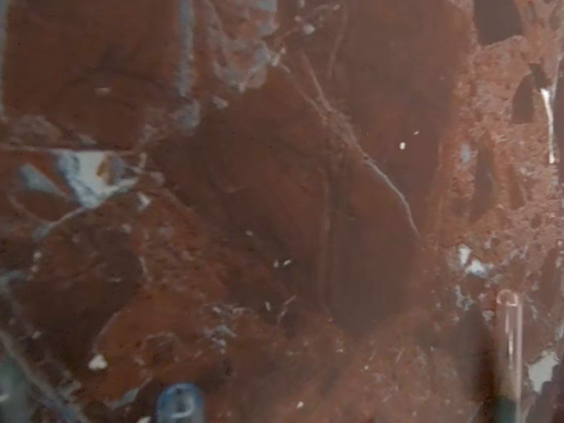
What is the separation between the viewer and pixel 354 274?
0.429 ft

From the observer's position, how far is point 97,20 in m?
0.098

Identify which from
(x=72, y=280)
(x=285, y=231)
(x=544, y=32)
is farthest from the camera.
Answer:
(x=544, y=32)

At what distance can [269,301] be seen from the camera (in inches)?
4.68

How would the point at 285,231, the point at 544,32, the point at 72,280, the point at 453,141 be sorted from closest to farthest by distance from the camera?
the point at 72,280
the point at 285,231
the point at 453,141
the point at 544,32

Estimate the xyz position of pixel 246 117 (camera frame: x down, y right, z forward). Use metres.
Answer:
(-0.019, -0.007, 0.113)

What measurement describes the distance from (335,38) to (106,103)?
0.179 feet

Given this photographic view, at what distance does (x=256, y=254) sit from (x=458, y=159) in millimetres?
72

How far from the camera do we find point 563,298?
18.6 centimetres

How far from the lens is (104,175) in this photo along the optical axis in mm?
100

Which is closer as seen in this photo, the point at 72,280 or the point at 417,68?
the point at 72,280

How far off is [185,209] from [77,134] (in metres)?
0.023

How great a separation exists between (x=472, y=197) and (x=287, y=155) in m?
0.069

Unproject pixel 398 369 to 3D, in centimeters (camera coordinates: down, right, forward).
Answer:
(4.3, 3.5, 14.1)

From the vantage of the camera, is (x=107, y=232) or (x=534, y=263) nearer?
(x=107, y=232)

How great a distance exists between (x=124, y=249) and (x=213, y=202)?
0.019 m

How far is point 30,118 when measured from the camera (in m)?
0.095

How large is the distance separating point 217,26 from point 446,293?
9.7cm

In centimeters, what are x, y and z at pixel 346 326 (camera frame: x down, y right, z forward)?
(2.9, 1.8, 13.1)

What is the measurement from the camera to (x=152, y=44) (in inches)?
4.05

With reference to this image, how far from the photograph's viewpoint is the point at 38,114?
0.311ft

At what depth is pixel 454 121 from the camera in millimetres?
146

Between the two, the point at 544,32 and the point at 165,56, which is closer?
the point at 165,56
